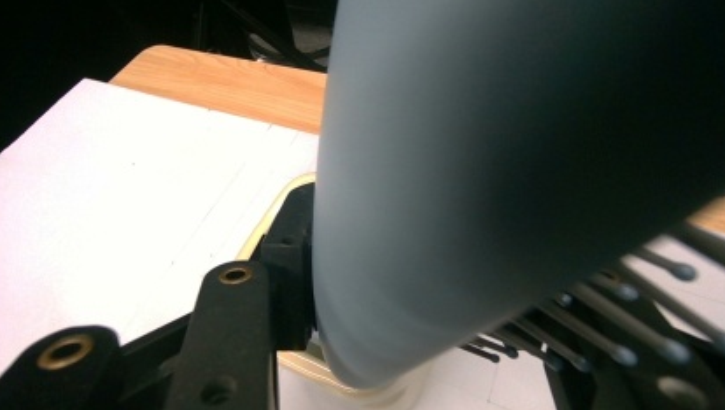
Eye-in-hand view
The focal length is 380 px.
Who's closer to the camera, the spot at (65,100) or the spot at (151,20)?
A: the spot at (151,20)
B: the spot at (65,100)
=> B
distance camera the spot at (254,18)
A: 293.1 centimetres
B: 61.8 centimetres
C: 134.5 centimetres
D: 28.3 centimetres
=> C
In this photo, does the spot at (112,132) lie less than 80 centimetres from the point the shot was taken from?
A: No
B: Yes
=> B
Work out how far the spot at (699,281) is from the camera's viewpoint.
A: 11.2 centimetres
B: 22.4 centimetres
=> B
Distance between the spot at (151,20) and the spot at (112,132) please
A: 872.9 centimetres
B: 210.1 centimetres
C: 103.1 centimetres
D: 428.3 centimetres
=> C
